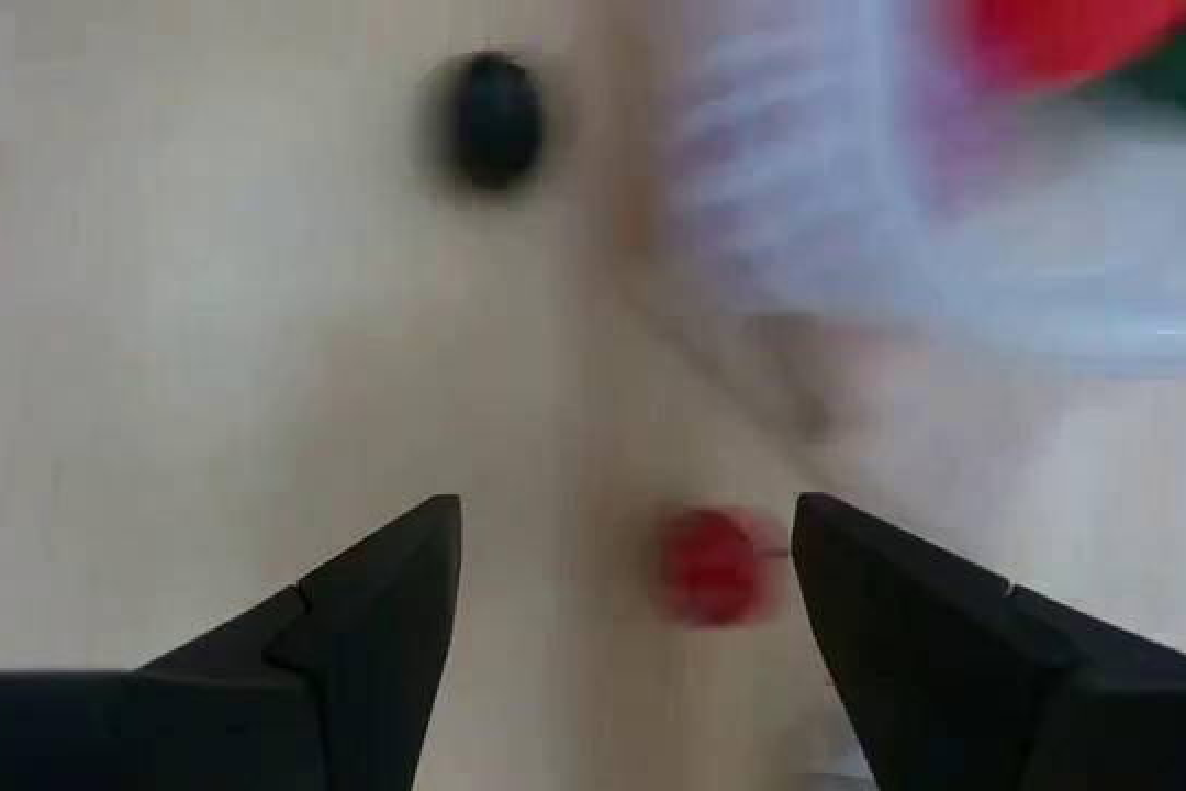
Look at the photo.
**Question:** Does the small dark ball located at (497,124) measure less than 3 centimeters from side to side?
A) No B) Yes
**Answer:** B

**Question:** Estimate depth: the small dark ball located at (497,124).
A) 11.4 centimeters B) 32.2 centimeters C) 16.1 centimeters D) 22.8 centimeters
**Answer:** A

